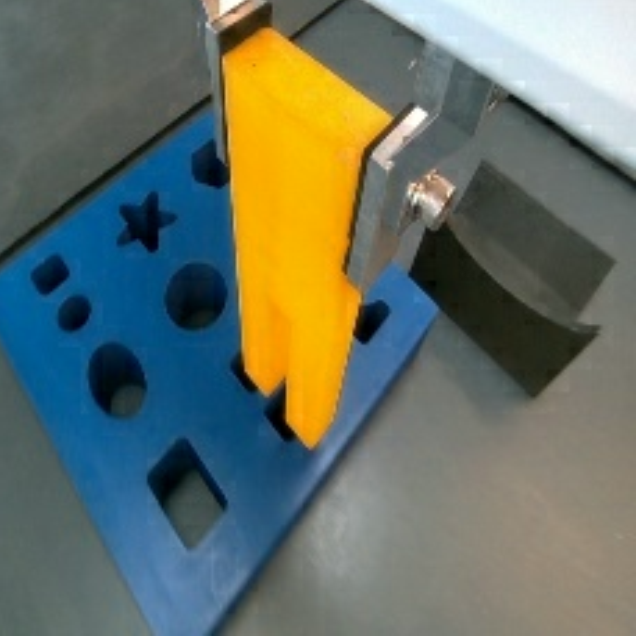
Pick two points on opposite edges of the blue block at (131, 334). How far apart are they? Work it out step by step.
Physical span ≈ 23.5 cm
Endpoints: (28, 250), (317, 484)
Apparent span = √((317 - 28)² + (484 - 250)²) = 372 px
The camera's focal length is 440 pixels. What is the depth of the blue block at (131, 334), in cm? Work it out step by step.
Distance = focal length · physical span / apparent span = 440 · 23.5 / 372 = 27.8 cm
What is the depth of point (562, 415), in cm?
32.2
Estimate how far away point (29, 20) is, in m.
0.360
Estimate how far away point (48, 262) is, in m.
0.313
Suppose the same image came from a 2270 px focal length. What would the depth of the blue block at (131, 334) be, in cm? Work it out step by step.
Distance = focal length · physical span / apparent span = 2270 · 23.5 / 372 = 143.4 cm
